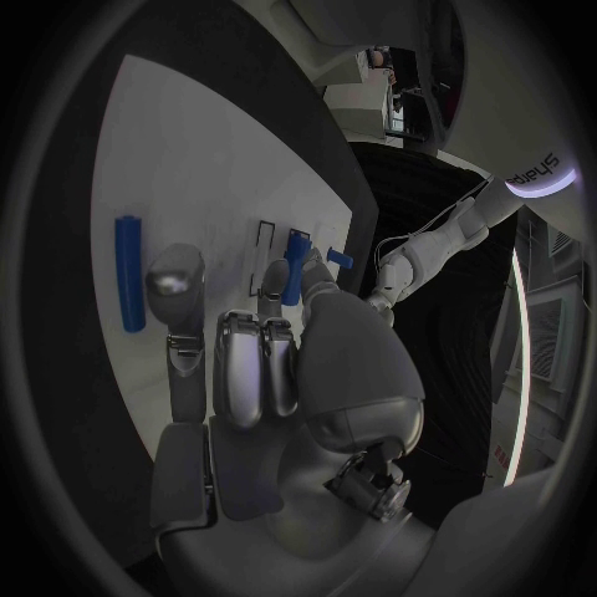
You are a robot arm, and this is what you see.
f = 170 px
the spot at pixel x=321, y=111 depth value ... 16 cm
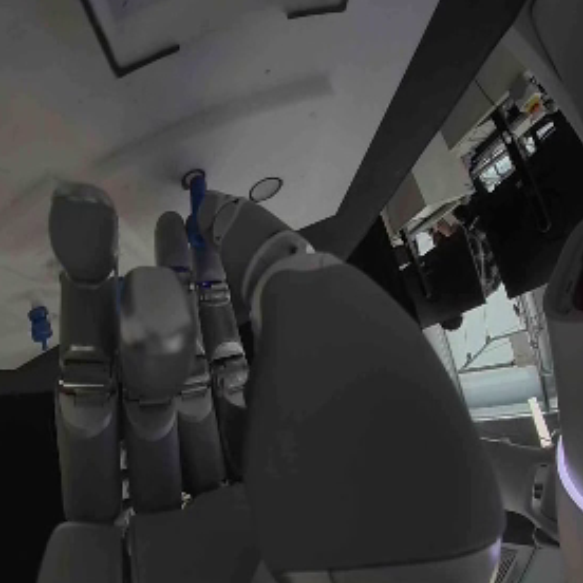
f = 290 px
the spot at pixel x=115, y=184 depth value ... 11 cm
